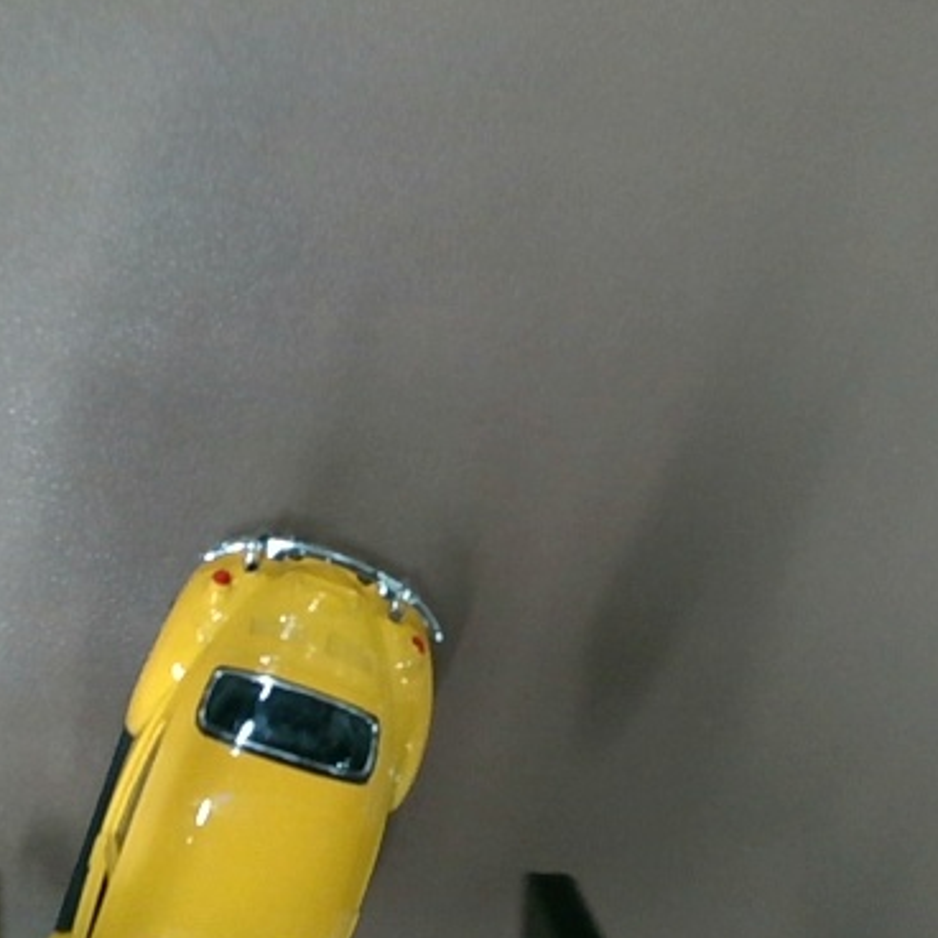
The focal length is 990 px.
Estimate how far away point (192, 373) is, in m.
0.157
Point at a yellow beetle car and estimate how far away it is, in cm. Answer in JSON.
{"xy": [274, 737], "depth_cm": 13.5}
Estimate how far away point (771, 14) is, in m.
0.157
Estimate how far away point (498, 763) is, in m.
0.166
